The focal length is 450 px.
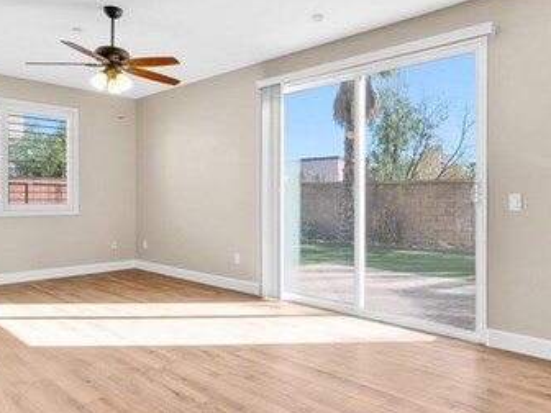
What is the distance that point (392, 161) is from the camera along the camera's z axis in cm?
405

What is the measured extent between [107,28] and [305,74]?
75.4 inches

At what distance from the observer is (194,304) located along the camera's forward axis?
4813 millimetres

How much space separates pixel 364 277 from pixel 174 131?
3544 mm

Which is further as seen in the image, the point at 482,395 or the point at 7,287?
the point at 7,287

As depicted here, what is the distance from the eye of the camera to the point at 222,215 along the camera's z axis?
5718 mm

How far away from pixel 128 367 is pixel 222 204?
9.63 feet

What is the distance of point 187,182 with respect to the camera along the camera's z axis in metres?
6.24

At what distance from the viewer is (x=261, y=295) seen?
16.9 ft

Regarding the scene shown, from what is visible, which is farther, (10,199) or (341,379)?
(10,199)

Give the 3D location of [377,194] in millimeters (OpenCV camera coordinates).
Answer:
(957, -115, 4165)

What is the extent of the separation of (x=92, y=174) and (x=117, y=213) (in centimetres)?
69

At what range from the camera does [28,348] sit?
3.39 m

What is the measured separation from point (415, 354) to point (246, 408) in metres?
1.40

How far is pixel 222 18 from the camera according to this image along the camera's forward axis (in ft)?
12.7

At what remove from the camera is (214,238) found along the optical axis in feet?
19.1

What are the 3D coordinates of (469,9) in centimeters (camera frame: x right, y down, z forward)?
(151, -153, 343)

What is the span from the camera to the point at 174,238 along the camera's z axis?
6.42 meters

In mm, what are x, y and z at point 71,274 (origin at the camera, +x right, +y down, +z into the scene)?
(-2812, 939, 6379)

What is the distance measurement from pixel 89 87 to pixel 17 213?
1.94m

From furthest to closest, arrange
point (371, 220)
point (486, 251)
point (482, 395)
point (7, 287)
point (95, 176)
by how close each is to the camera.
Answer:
point (95, 176)
point (7, 287)
point (371, 220)
point (486, 251)
point (482, 395)

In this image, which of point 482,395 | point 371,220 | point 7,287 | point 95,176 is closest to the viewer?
point 482,395

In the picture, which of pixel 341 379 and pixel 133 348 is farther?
pixel 133 348
